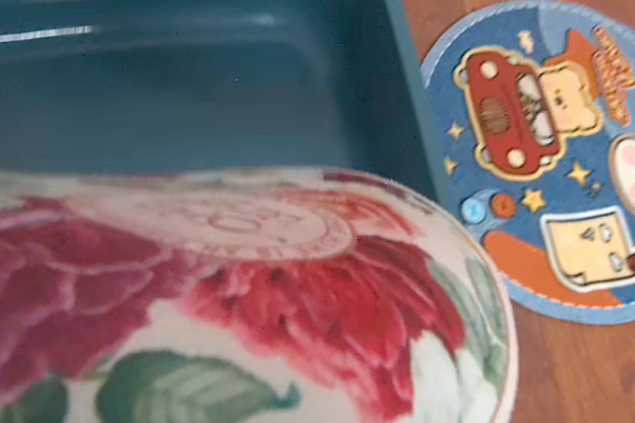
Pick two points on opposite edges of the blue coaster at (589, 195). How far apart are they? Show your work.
Real size ≈ 18.3 cm
Opposite edges: (552, 1), (610, 324)
Apparent size = sqrt((610 - 552)^2 + (324 - 1)^2) = 328 px
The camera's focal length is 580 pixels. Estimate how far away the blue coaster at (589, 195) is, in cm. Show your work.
Depth = focal length * real size / apparent size = 580 * 18.3 / 328 = 32.4 cm
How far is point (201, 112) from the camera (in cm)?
30.3
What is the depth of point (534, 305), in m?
0.293
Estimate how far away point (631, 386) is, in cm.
28.7
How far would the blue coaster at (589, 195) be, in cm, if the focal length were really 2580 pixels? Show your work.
Depth = focal length * real size / apparent size = 2580 * 18.3 / 328 = 143.9 cm
